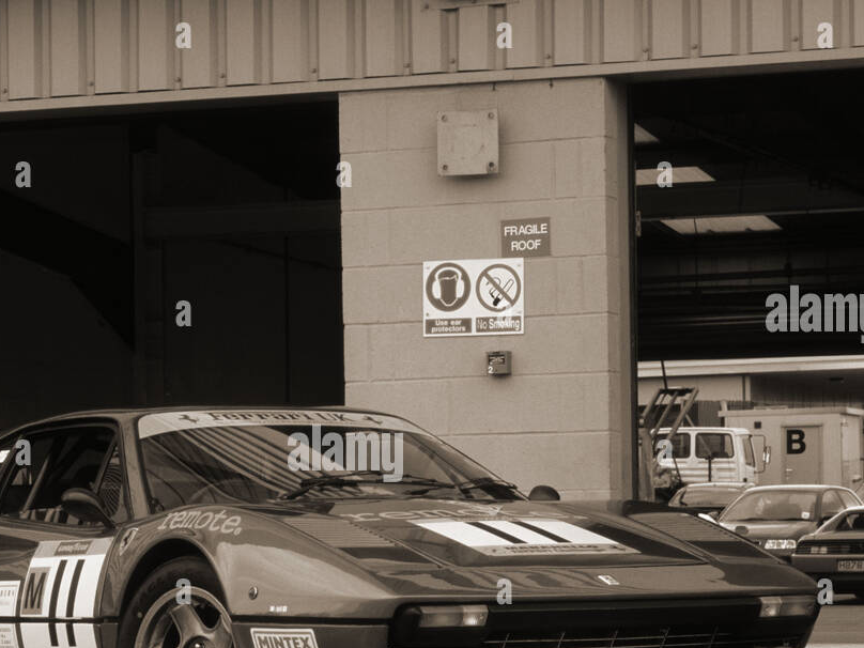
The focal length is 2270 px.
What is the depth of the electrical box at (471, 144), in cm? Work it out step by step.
Opposite edges: (467, 110), (467, 177)
Real size ≈ 31.8 cm
Size in pixels = 177 - 110 = 67 px
Distance = focal length × real size / size in pixels = 2270 × 31.8 / 67 = 1077.4 cm
